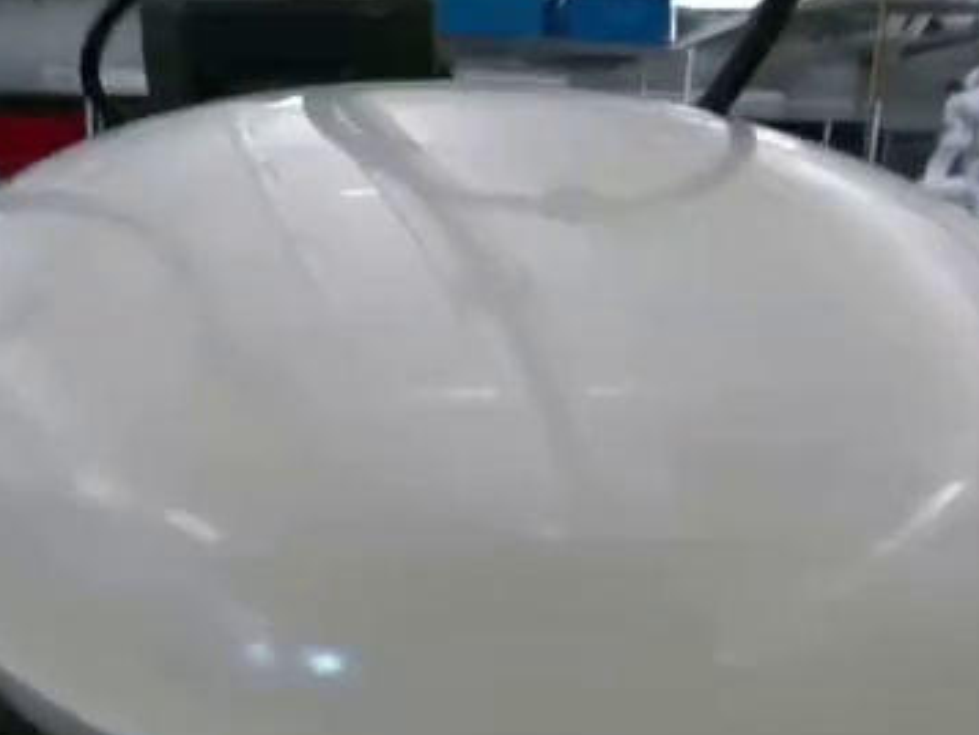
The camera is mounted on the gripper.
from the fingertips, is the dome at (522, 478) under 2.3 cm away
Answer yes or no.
no
